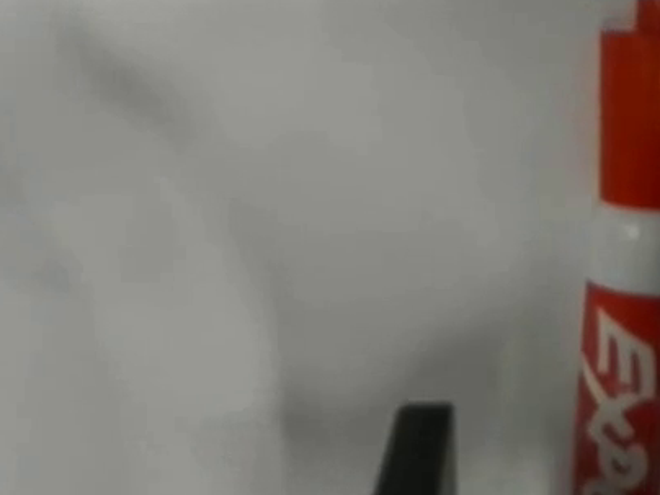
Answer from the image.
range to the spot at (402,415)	14.9 centimetres.
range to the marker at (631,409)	16.3 centimetres.
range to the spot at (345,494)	18.8 centimetres.
